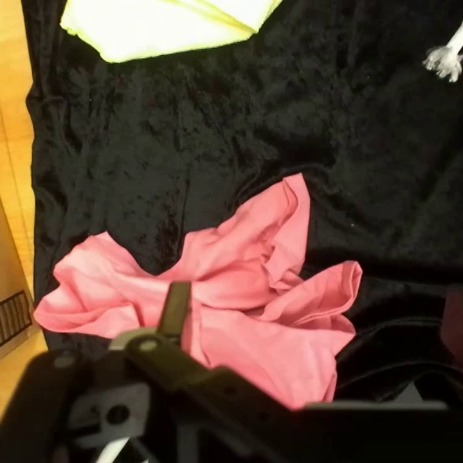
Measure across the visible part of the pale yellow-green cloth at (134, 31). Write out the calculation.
Physical size: about 18.0 cm
Opposite edges: (67, 31), (258, 31)
Size in pixels = 258 - 67 = 191 px
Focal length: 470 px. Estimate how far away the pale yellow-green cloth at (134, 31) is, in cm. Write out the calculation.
Distance from the camera = focal length * physical size / size in pixels = 470 * 18.0 / 191 = 44.3 cm
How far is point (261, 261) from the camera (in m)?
0.449
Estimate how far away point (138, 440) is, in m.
0.114
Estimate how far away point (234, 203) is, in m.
0.458
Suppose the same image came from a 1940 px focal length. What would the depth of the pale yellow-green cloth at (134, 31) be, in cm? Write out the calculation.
Distance from the camera = focal length * physical size / size in pixels = 1940 * 18.0 / 191 = 182.8 cm
